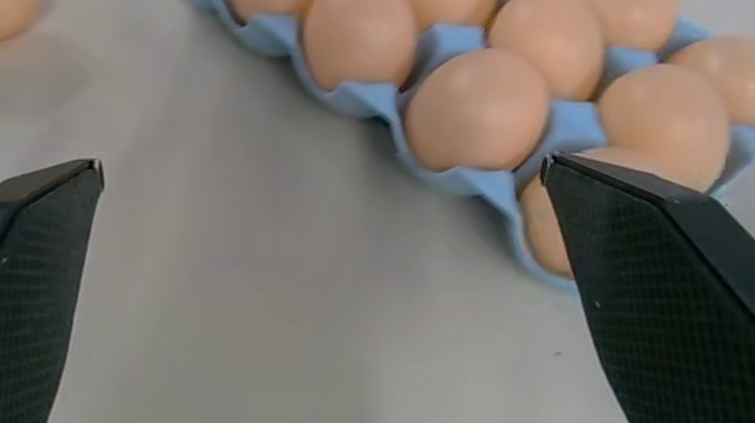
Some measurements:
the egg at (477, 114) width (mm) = 46
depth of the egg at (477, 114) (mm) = 202
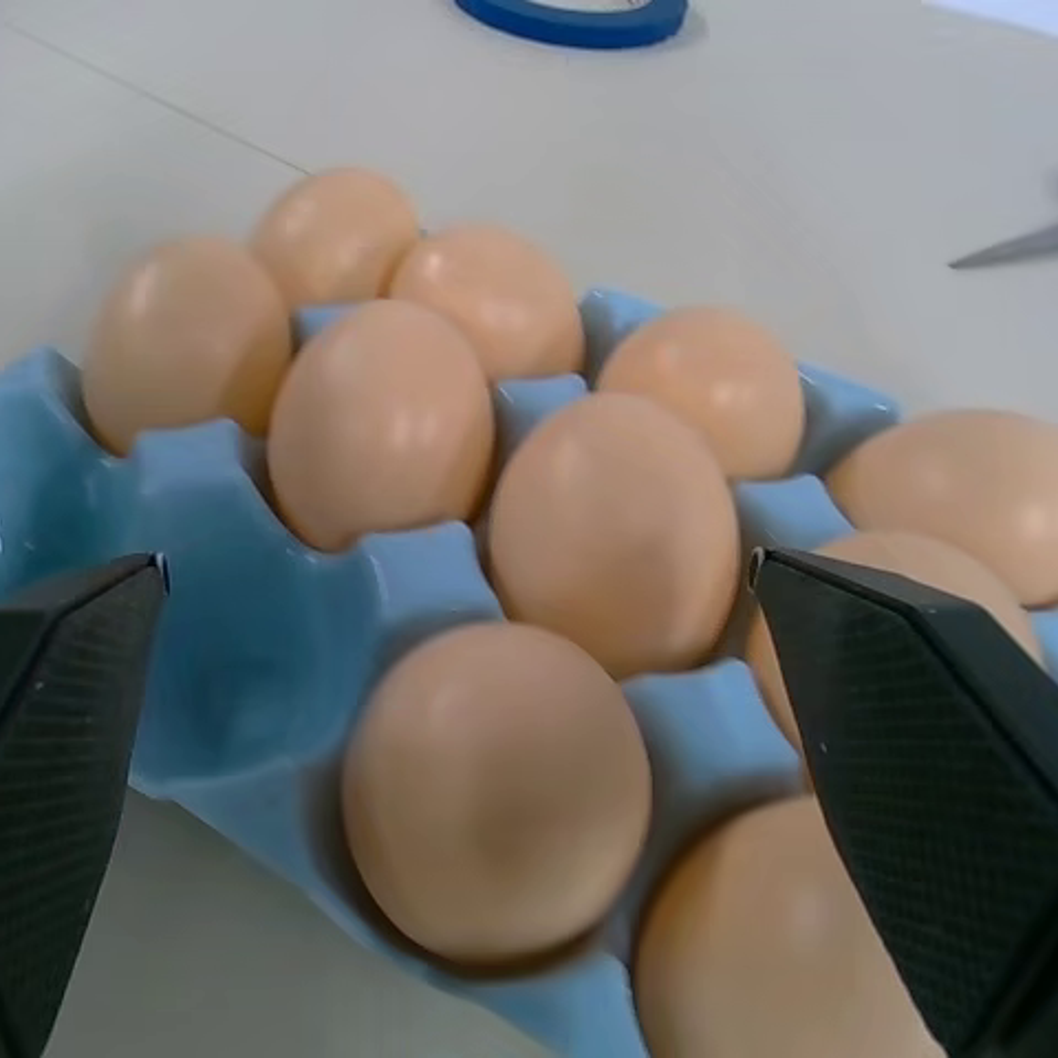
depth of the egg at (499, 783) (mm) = 103
